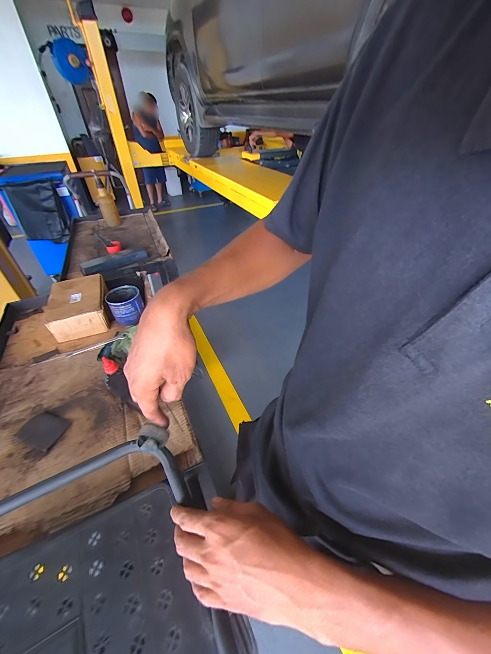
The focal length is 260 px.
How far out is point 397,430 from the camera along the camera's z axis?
0.683 ft

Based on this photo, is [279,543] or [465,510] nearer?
[465,510]

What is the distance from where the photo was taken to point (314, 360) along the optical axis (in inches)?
11.44

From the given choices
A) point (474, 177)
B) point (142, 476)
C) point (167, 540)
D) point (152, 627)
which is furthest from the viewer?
point (142, 476)

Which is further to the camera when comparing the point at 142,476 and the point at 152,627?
the point at 142,476

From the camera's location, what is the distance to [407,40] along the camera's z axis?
17.5cm

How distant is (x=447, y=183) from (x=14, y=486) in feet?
2.484

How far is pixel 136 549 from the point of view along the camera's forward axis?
0.359 m

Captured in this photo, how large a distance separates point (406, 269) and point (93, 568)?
498 mm

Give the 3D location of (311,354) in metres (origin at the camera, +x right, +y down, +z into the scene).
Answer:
(0.074, 0.031, 0.295)

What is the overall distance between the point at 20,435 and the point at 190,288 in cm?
58.6

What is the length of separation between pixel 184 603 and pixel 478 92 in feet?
1.762

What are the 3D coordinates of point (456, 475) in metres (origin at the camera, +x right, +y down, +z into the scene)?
(0.146, 0.103, 0.181)

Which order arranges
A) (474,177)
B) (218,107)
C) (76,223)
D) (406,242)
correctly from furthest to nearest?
(218,107) > (76,223) > (406,242) > (474,177)

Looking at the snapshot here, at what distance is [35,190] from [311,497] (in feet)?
8.384

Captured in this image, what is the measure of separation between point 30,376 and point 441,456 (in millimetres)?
890

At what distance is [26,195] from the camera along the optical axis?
73.28 inches

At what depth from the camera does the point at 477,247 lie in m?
0.136

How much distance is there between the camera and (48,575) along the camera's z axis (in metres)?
0.339

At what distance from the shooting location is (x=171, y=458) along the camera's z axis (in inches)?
14.49

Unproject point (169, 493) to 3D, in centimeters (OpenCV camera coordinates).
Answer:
(-11.9, 26.0, 40.8)

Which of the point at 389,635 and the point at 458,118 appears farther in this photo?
the point at 389,635

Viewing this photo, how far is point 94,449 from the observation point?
546 mm
